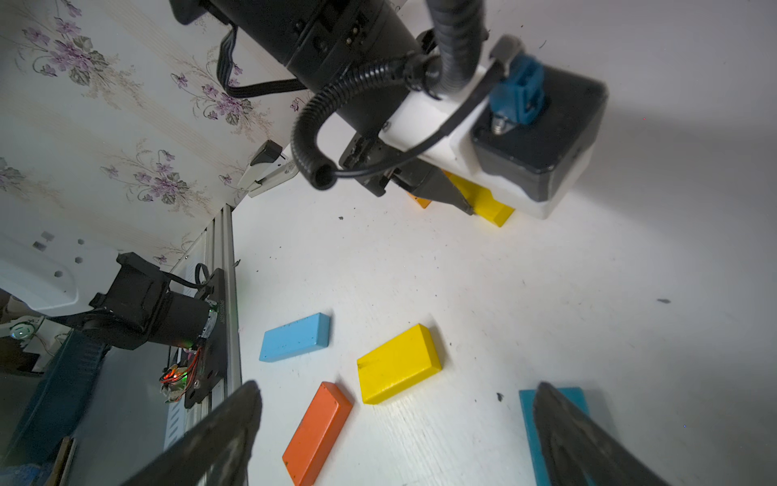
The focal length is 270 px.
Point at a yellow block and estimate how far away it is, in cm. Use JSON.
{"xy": [403, 361], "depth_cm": 19.1}
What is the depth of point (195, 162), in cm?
56.3
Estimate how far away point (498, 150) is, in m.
0.10
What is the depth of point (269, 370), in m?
0.29
